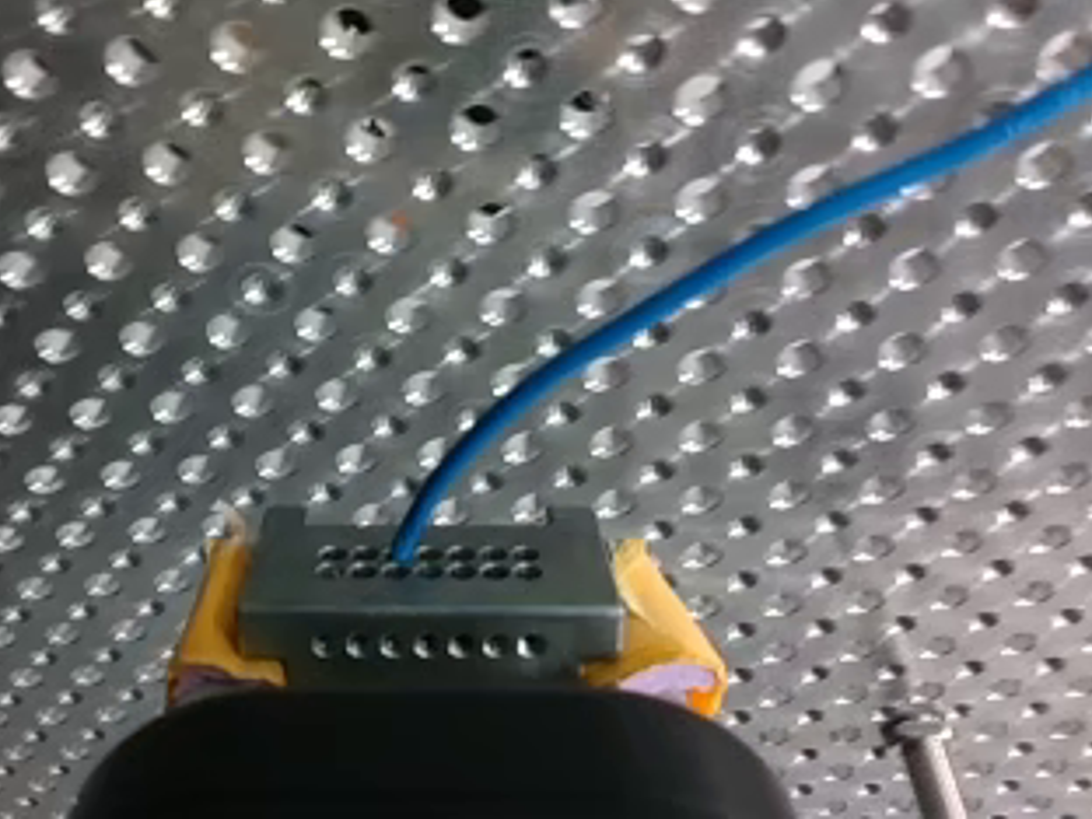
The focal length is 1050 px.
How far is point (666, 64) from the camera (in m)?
0.183
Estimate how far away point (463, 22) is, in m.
0.182
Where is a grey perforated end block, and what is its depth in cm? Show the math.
Position in the image: (495, 614)
Opposite edges: (243, 596), (617, 596)
Apparent size = 617 - 243 = 374 px
Actual size ≈ 3.9 cm
Depth = focal length × actual size / apparent size = 1050 × 3.9 / 374 = 10.9 cm
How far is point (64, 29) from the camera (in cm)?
18.8
